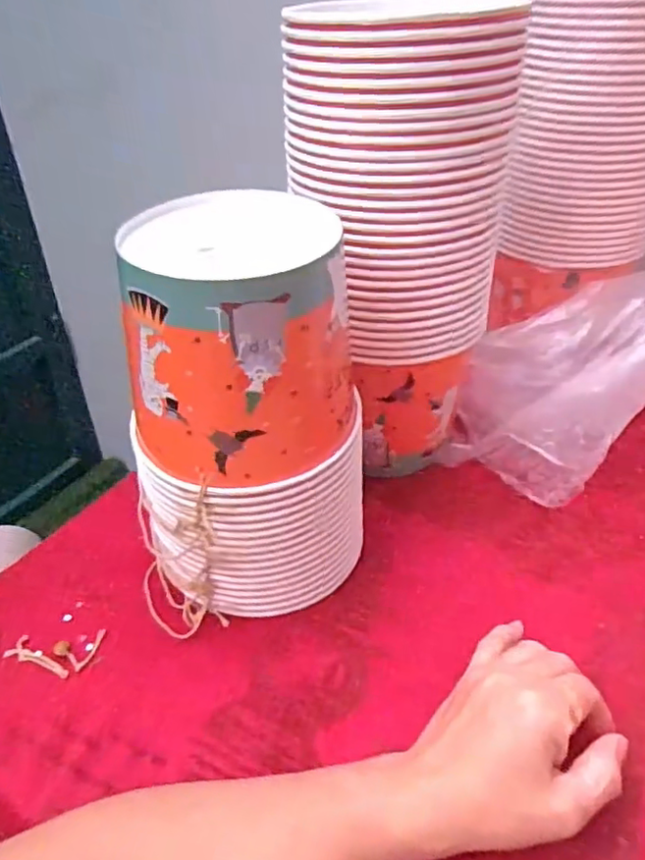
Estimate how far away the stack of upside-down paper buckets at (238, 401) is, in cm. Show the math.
Edge pixels: (228, 190), (263, 616)
Actual size ≈ 28.6 cm
Apparent size = √((263 - 228)² + (616 - 190)²) = 427 px
Focal length ≈ 620 px
Distance from the camera = focal length · actual size / apparent size = 620 · 28.6 / 427 = 41.5 cm
